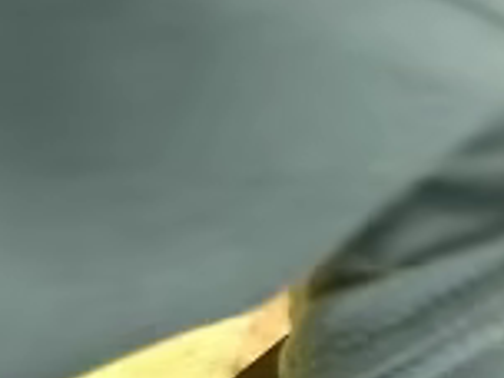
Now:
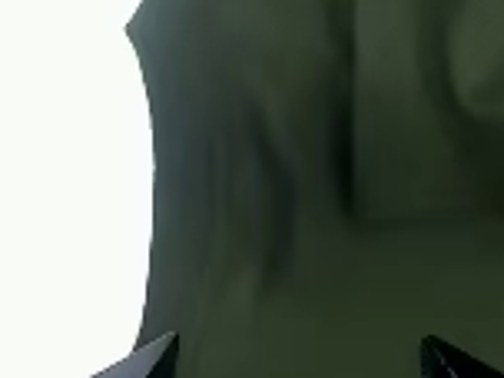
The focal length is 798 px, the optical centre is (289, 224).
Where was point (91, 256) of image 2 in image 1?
out of view
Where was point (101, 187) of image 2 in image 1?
out of view
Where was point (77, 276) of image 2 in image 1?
out of view
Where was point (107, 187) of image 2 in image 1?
out of view
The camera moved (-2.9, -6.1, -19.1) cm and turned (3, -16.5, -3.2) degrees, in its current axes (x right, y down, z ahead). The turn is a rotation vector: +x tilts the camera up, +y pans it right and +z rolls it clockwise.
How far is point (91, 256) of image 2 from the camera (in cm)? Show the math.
In image 1: out of view, so can't triangulate
Depth by eye ≈ 29.5 cm
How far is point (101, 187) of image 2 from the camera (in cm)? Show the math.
In image 1: out of view, so can't triangulate
Depth by eye ≈ 29.0 cm
